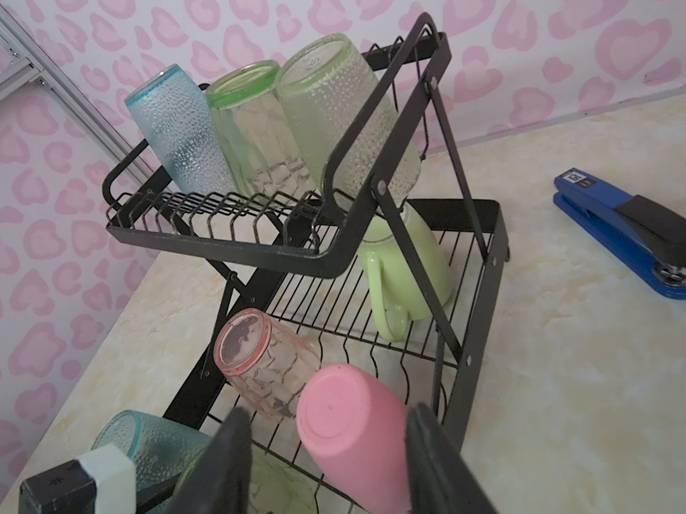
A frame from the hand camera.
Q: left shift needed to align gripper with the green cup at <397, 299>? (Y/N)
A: N.
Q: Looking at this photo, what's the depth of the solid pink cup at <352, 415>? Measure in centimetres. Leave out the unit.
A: 25.1
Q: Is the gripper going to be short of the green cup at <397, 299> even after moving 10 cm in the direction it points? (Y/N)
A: Y.
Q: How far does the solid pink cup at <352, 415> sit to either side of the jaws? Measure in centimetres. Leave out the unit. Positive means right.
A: 2.0
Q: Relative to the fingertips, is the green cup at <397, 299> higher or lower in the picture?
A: Higher.
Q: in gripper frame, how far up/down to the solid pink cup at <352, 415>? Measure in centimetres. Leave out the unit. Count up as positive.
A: -13.8
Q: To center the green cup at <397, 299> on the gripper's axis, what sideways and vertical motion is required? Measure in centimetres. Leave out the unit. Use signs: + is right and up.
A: (7.4, -15.1)
